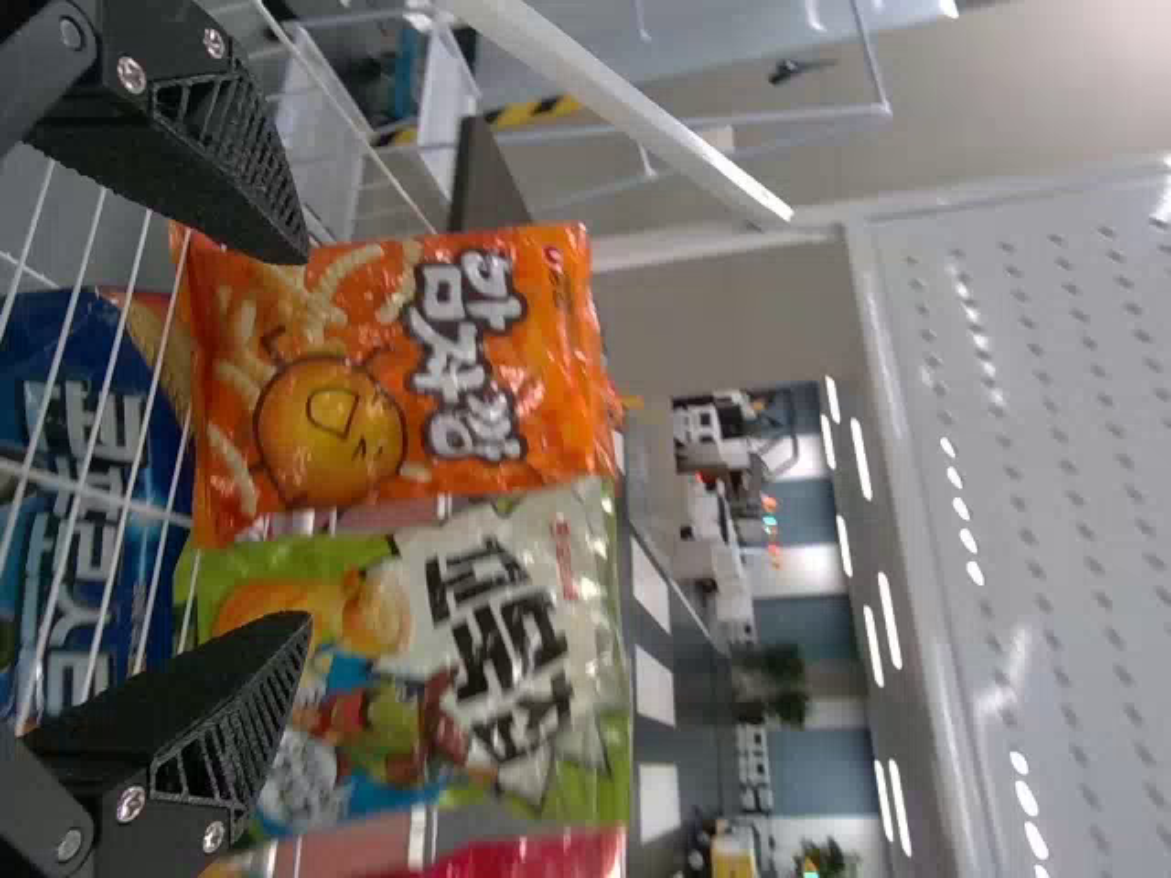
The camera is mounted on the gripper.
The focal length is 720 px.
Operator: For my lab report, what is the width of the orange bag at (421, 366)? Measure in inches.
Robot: 5.4 in, roughly.
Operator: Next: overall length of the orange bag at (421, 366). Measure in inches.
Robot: It comes to about 8.4 in.
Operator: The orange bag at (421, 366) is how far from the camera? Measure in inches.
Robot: Its depth is about 14.8 in.
